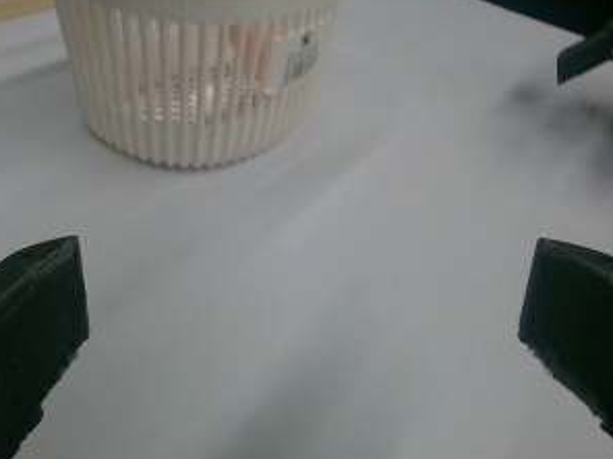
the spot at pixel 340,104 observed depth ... 32 cm.
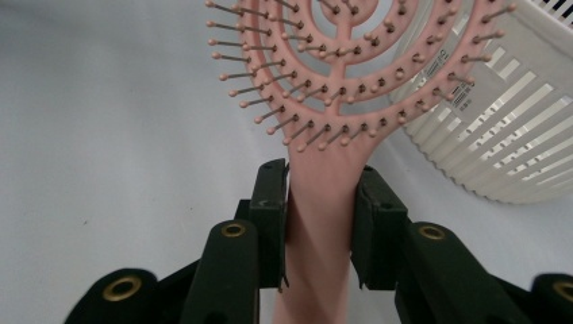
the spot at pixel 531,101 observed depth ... 13 cm.
